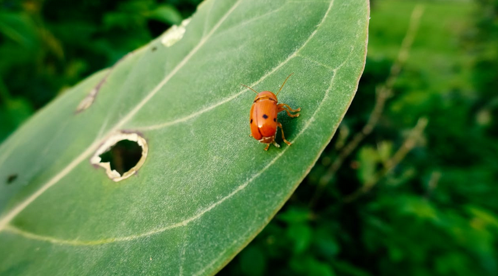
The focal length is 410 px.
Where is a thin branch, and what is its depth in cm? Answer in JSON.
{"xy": [378, 104], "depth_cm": 14.7}
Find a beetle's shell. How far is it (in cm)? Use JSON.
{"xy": [264, 117], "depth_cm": 4.8}
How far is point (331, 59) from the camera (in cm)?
4.5
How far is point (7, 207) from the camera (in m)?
0.063
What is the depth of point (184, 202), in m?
0.045
